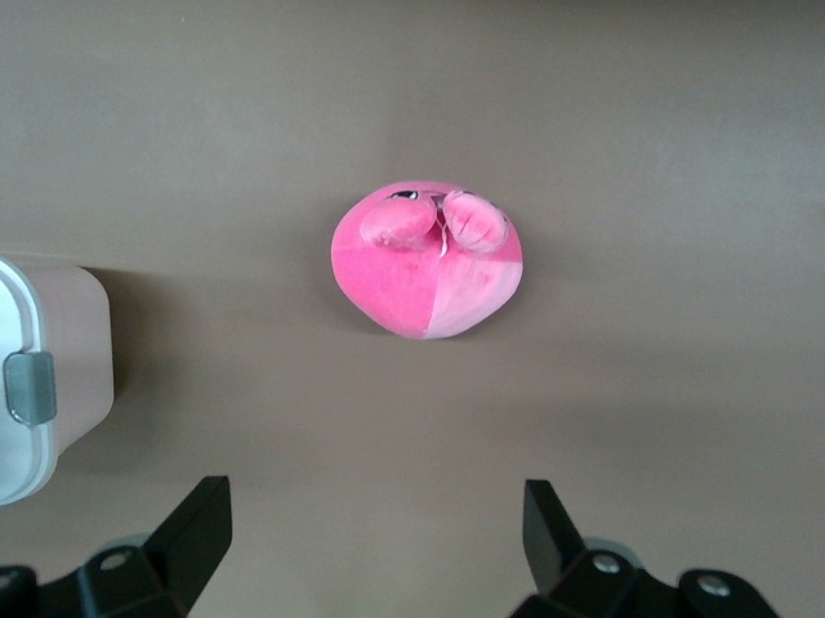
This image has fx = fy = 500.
The lid within 200 mm of the fingers' ends? (yes/no)
No.
Hey, is the hand aimed at the toy at (x=426, y=254) to within about 30 mm? (yes/no)
No.
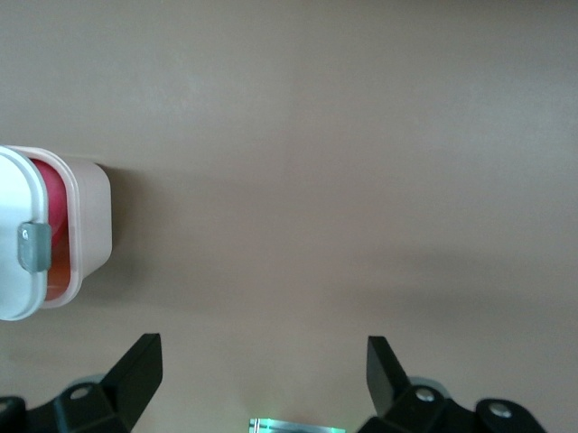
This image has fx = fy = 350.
The lid within 300 mm of the fingers' ends? (yes/no)
No.
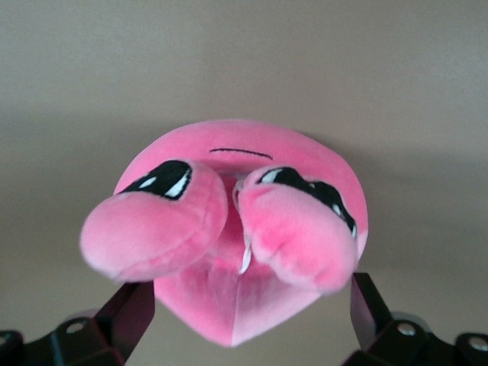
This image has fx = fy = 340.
The toy at (x=282, y=235) within 110 mm of the fingers' ends? (yes/no)
Yes.
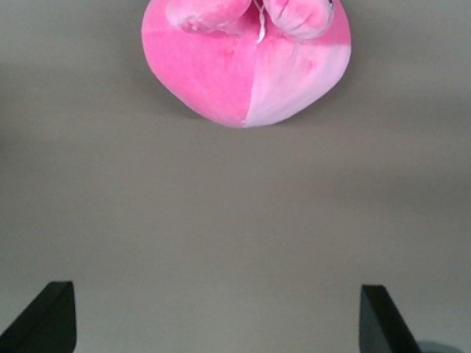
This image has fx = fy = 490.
The toy at (x=244, y=34) within 170 mm of the fingers' ends? (yes/no)
No.
